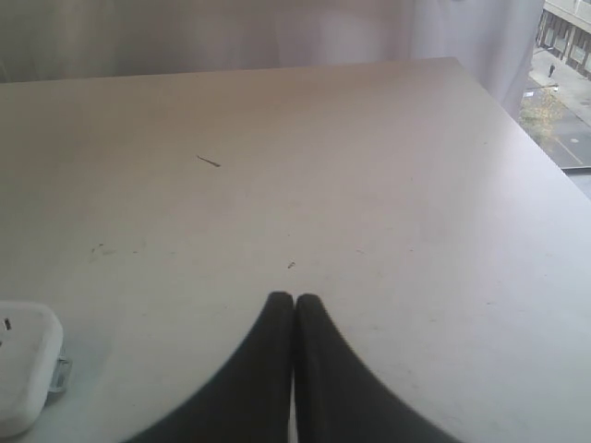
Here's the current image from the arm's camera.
- Can you tell me which is farther away, the surface at (320, 43) or the surface at (345, 281)? Tell me briefly.
- The surface at (320, 43) is deeper.
- Range to the surface at (372, 369) in centimetres? Tell me briefly.
- It's 26.8 centimetres away.
- Please compute the straight-line distance between the surface at (372, 369) and the surface at (160, 95). Use centimetres. Tell me briefly.
- Straight line: 49.6 centimetres.
- Tell me: the surface at (376, 92) or the surface at (195, 65), which is nearer the camera? Tell me briefly.
- Closer: the surface at (376, 92)
- Give me the range from the camera to the surface at (160, 95). Use centimetres. Tell me briefly.
- The surface at (160, 95) sits about 63.2 centimetres away.
- If I'm looking through this camera, how far away is the surface at (499, 34) in centimetres? Tell me briefly.
- Depth: 69.4 centimetres.
